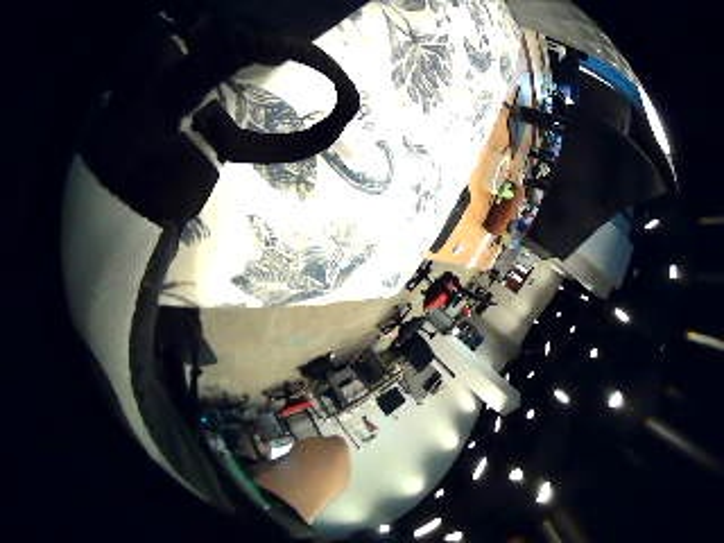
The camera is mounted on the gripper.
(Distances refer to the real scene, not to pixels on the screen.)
spatial distance the point at (342,197) to the point at (507,306)	6.58 m
depth excess of the point at (507,306) over the point at (283,211)	4.34 m
the point at (283,211)–the point at (376,381) distance	3.12 m
